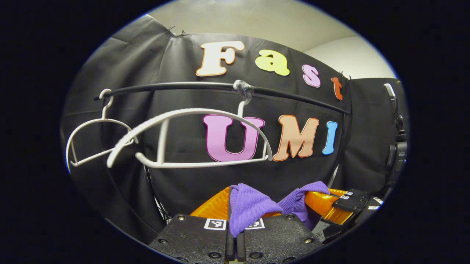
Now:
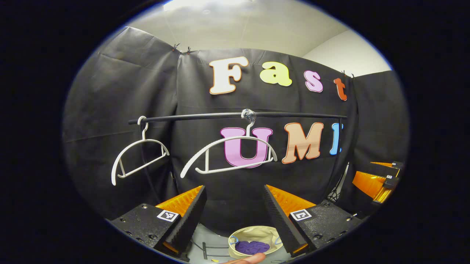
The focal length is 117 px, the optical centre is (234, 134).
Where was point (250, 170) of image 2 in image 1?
[236, 167]
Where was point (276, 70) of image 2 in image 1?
[274, 58]
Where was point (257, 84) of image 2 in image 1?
[251, 69]
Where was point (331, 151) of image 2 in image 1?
[324, 151]
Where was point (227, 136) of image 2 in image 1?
[210, 124]
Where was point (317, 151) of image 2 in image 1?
[310, 149]
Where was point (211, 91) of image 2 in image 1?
[198, 73]
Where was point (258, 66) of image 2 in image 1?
[254, 52]
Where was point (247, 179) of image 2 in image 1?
[231, 177]
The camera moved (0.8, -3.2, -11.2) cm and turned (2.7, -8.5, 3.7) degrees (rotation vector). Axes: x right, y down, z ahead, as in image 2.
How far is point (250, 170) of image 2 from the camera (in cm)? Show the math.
Same point in image 1: (236, 167)
Lens distortion: too large to triangulate
Depth by eye: about 69.9 cm
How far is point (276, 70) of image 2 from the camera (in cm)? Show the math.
Same point in image 1: (274, 58)
Lens distortion: too large to triangulate
Depth by eye: about 66.7 cm
